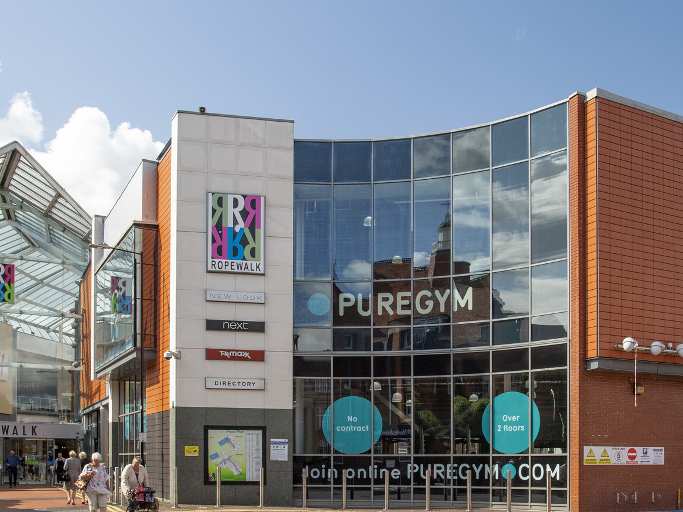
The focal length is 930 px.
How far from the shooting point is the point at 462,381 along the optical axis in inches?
976

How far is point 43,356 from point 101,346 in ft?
63.1

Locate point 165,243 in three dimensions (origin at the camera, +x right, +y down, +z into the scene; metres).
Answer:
(-5.08, -0.37, 27.35)

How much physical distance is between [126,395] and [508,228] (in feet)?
55.6

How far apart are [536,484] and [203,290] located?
1015cm

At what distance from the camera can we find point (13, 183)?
4137 centimetres

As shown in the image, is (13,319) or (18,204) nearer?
(18,204)

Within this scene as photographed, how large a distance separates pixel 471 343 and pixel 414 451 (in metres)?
3.33

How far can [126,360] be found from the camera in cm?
2936

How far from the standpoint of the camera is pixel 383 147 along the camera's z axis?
26.7 m

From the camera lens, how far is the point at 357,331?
26148 millimetres

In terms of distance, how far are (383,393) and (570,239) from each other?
6.80 metres

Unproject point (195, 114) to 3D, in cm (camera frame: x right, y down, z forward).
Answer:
(-403, -392, 2611)

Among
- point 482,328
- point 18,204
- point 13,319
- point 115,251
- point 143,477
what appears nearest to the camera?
point 143,477

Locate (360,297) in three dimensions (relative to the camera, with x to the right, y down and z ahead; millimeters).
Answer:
(542, 1180, 26288)

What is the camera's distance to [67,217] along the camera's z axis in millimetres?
43916

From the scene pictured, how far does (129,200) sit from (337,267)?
818 centimetres

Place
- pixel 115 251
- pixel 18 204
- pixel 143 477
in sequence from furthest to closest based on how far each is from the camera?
pixel 18 204 > pixel 115 251 > pixel 143 477

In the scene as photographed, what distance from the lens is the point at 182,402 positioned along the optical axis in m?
25.0

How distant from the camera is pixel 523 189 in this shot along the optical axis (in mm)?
24494

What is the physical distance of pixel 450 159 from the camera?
25941 mm

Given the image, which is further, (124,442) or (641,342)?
(124,442)
